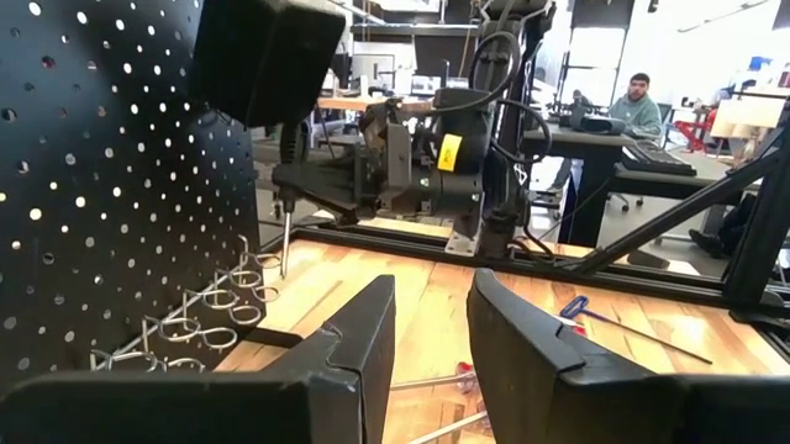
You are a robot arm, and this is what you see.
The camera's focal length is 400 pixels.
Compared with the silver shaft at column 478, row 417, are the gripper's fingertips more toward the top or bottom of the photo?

Top.

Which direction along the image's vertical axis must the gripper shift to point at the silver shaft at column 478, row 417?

down

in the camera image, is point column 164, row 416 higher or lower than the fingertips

Lower.

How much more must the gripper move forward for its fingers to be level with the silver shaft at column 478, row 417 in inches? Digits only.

7.4

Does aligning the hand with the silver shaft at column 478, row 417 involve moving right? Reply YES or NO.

YES.

